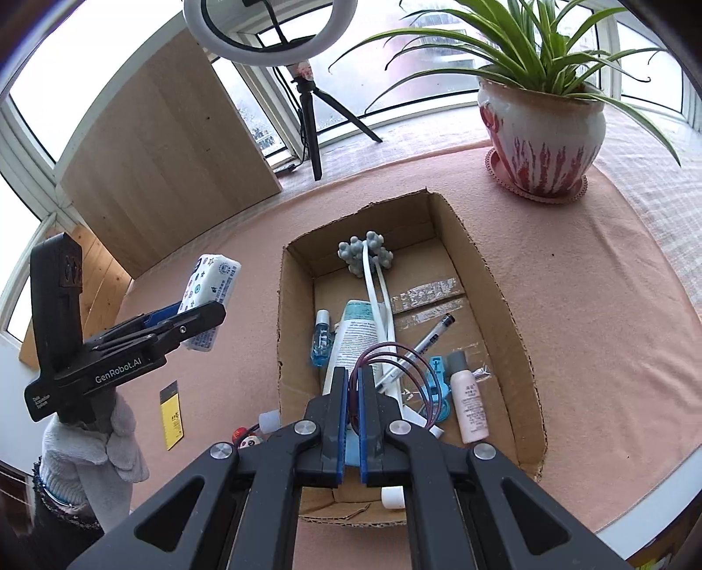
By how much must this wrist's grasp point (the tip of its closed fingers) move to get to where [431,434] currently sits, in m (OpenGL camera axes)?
(0.024, -0.004, 0.054)

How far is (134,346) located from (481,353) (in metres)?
0.248

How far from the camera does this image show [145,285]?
0.554 m

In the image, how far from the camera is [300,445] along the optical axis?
70mm

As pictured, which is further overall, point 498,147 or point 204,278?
point 498,147

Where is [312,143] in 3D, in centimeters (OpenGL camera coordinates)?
(-6.9, 28.1, -41.0)

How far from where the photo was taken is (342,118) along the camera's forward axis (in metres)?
0.499

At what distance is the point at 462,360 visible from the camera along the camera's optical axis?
7.66 inches

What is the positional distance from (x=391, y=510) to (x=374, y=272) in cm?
22.3

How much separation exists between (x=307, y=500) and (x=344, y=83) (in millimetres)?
664

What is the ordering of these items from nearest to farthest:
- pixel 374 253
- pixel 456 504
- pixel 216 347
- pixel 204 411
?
pixel 456 504 → pixel 374 253 → pixel 204 411 → pixel 216 347

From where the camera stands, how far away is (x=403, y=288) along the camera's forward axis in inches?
10.53

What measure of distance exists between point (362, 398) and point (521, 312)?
7.69 inches

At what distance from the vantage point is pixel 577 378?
0.166 meters

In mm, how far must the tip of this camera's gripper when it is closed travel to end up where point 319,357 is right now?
116

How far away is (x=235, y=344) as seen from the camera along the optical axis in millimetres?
325

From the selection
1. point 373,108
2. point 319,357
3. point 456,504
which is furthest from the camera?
point 373,108

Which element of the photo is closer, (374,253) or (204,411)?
(374,253)

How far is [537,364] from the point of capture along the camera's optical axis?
18.9cm

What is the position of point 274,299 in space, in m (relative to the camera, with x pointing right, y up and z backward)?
(-0.100, 0.006, -0.337)

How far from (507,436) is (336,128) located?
626 millimetres

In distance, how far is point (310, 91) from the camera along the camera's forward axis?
35.2 cm

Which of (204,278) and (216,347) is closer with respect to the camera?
(204,278)

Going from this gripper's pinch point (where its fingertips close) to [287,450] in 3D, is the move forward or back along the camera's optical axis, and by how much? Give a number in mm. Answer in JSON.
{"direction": "back", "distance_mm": 63}

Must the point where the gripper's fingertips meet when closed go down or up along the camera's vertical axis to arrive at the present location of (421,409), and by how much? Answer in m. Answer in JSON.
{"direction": "down", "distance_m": 0.047}

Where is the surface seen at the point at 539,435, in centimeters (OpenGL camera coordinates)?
(11.3, -8.0, -12.1)

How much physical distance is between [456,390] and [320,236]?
0.199 metres
